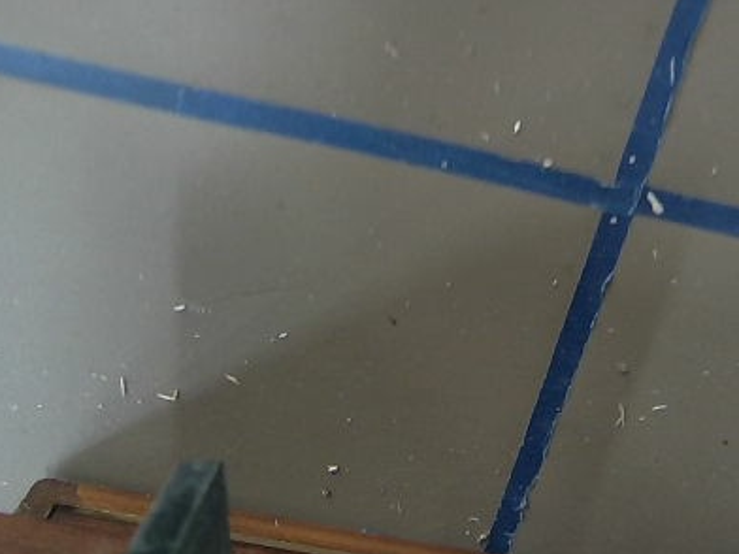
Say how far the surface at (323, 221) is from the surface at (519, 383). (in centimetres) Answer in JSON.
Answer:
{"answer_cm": 9.1}
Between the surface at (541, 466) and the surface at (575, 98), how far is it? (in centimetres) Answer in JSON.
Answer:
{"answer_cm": 14.1}
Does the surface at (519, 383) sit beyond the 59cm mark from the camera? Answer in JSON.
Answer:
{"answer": false}
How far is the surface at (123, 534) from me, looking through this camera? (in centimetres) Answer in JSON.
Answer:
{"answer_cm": 31.8}
